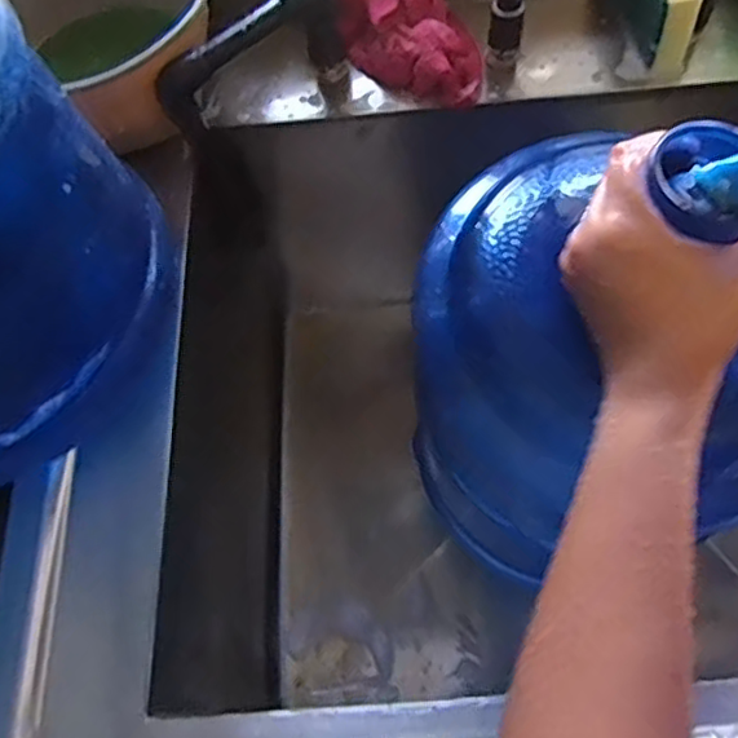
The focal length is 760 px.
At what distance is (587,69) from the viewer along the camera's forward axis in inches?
23.23

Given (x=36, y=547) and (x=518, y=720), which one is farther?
(x=36, y=547)

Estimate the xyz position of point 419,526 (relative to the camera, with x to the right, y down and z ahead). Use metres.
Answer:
(0.055, 0.164, 0.826)

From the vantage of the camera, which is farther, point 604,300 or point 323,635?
point 323,635

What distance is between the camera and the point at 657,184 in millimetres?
315

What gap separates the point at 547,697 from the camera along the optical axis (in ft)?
1.036

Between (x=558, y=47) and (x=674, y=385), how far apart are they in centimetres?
40.2

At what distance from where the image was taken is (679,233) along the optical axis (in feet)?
1.046

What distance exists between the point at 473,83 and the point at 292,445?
43.2 cm

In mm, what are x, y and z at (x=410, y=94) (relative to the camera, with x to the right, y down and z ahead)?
(34, -227, 603)

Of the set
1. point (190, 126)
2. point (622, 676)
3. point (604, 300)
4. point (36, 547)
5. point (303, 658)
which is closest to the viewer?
point (622, 676)

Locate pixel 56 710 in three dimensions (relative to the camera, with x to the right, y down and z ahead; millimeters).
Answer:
(-178, 193, 468)

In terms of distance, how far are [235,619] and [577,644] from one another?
49.2 cm

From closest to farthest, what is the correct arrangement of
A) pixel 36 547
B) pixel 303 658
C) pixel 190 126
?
1. pixel 36 547
2. pixel 190 126
3. pixel 303 658

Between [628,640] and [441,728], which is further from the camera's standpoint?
[441,728]

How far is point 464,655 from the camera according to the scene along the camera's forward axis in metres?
0.782

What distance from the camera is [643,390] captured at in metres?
0.338

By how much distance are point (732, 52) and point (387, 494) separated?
21.47 inches

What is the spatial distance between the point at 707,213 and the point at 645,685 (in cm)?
19.4

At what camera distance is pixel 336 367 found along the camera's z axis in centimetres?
85.3

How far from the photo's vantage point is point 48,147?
1.265 feet

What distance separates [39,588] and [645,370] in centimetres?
38.7

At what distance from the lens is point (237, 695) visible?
2.350ft
